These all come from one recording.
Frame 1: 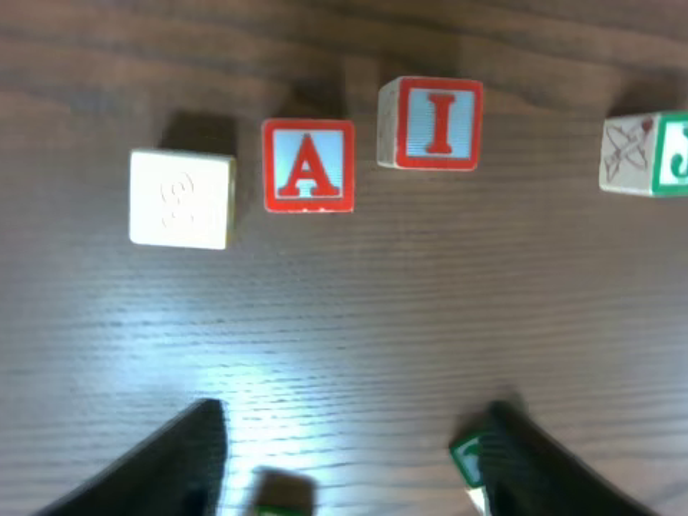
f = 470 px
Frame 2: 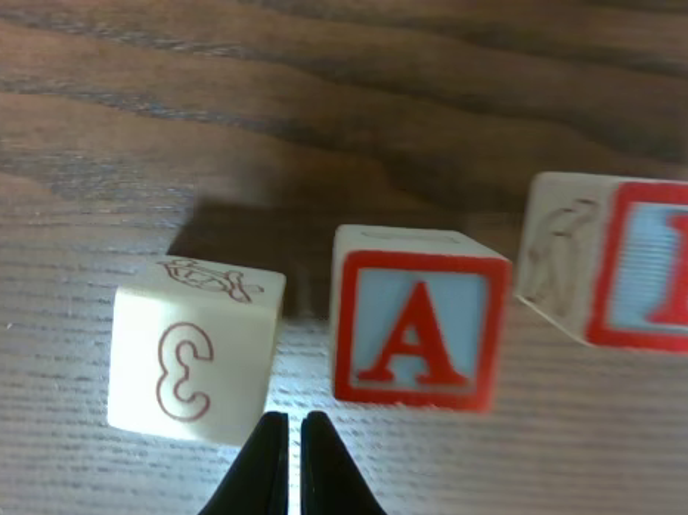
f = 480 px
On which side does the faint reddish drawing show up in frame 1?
right

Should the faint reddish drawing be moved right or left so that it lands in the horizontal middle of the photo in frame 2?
right

